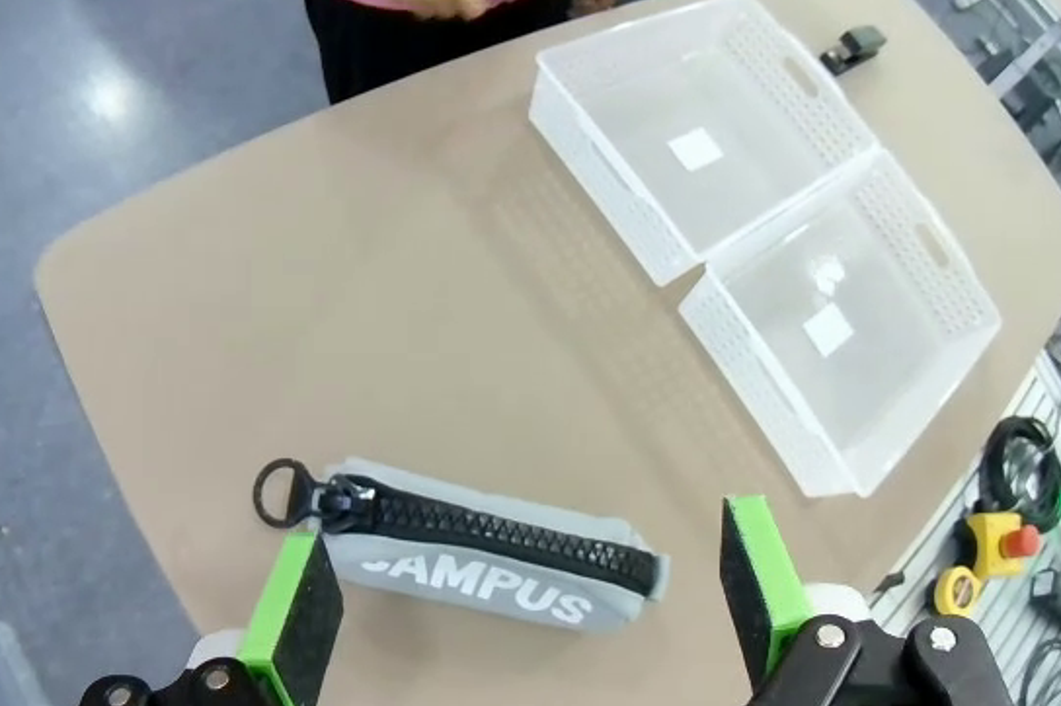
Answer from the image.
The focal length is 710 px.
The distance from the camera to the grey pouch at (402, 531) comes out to 374 mm.
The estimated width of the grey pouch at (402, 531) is 75 mm.
